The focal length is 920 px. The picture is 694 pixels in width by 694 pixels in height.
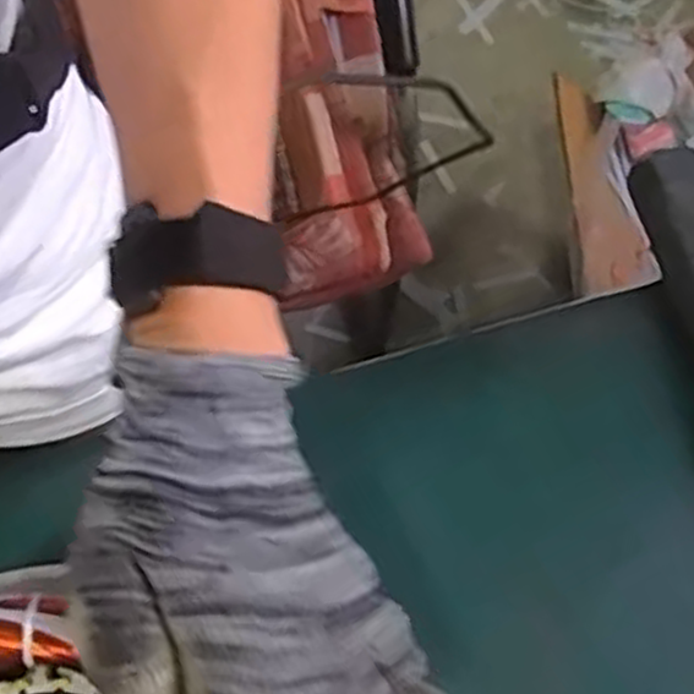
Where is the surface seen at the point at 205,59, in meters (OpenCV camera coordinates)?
(-0.045, -0.091, 0.285)

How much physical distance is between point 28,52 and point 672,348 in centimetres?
34.9

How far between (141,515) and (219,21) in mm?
155

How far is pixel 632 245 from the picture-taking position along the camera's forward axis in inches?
40.18

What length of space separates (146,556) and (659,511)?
0.30 m

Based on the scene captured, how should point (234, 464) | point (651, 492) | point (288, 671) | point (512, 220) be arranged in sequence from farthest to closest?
point (512, 220)
point (651, 492)
point (234, 464)
point (288, 671)

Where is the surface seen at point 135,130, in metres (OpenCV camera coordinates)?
(-0.069, -0.071, 0.297)

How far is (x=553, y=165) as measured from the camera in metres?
1.36

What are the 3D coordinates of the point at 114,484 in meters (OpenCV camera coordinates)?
(-0.067, 0.039, 0.266)

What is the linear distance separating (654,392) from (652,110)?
0.61 metres

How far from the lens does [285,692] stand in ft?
0.80

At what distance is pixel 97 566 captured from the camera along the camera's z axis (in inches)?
9.83

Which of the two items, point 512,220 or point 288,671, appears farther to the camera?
point 512,220

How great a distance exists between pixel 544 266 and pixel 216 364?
1.11m

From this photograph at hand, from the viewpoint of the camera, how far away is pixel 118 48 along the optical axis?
299mm

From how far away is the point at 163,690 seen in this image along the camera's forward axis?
0.24m

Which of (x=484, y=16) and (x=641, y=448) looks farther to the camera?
(x=484, y=16)

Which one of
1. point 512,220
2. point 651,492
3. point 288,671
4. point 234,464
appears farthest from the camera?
point 512,220

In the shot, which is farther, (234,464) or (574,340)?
(574,340)

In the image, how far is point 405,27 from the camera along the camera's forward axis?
0.71 meters

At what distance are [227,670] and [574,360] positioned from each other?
0.31 metres

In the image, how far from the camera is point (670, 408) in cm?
48.4

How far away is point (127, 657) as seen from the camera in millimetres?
237
